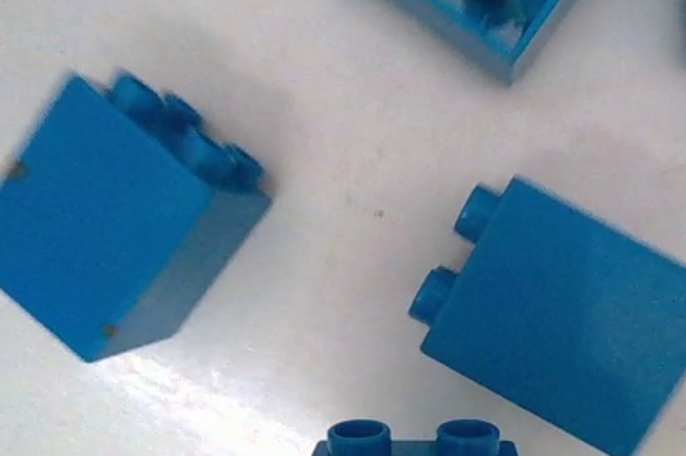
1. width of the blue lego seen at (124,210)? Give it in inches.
1.6 inches
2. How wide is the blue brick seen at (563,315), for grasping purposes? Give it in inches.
1.5 inches
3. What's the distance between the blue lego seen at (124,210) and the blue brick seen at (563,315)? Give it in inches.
2.9 inches
